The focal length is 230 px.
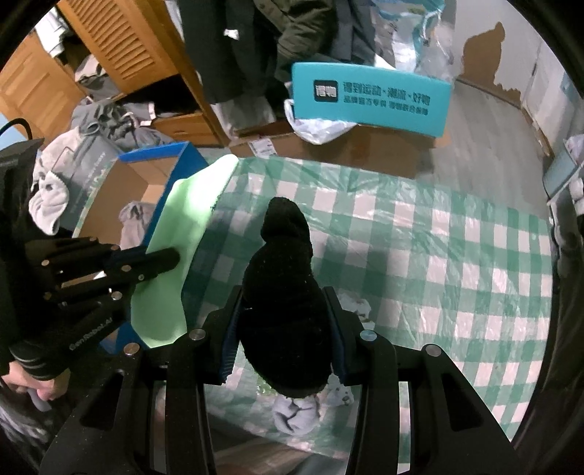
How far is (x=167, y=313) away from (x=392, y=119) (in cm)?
50.7

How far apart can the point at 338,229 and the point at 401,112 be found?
1.012ft

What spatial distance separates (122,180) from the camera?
0.373 metres

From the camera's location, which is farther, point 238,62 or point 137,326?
point 238,62

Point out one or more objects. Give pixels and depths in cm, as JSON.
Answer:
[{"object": "teal sign", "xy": [369, 99], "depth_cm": 37.6}]

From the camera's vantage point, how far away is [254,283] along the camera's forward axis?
100mm

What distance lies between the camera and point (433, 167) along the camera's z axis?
684mm

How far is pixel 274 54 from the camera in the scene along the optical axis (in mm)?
444

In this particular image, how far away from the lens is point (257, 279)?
0.331 feet

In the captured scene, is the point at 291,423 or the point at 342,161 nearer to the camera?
the point at 291,423

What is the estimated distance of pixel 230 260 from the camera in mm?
308

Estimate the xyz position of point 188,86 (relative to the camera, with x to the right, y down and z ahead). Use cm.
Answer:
(-34.0, -53.8, 62.8)

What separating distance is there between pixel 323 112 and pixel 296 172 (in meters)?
0.209

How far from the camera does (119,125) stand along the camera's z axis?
0.741 m

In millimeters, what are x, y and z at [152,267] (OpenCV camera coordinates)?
(-93, 22, 140)

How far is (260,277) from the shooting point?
0.331ft

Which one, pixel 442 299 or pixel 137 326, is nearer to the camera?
pixel 137 326

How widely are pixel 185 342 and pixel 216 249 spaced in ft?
0.844
